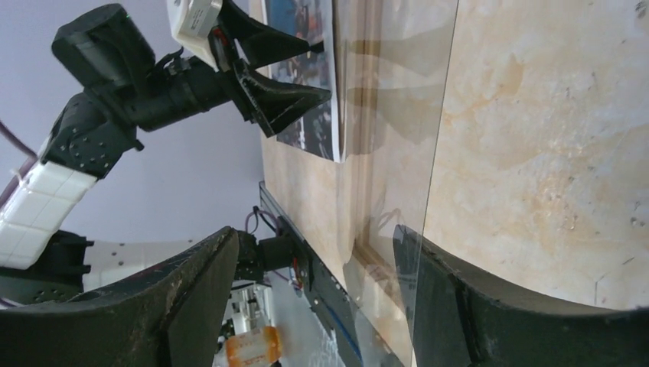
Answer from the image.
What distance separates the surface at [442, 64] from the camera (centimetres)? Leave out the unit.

22.1

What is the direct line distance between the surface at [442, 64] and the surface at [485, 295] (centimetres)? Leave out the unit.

18.6

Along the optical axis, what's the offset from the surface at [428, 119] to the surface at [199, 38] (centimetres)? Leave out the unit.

4.1

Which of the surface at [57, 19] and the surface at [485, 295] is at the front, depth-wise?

surface at [485, 295]

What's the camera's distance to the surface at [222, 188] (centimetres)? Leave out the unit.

87.8

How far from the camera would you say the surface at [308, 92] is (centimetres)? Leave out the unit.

35.8

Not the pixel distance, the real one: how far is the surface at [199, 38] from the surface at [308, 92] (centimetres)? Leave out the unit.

12.1

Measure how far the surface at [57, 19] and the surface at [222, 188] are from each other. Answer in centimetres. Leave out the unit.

48.2

